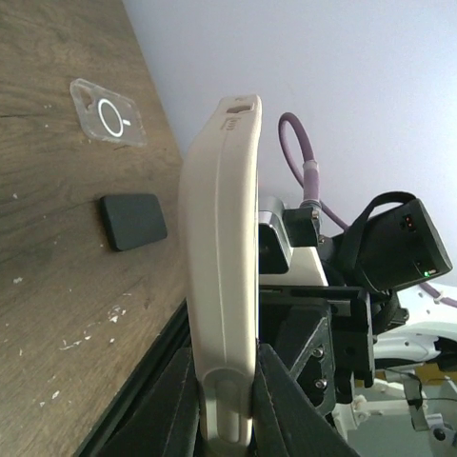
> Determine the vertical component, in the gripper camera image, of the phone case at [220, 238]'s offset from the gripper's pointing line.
4.4 cm up
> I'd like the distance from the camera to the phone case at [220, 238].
6.4 cm
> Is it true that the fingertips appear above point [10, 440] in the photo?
yes
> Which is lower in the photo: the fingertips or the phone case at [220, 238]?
the fingertips
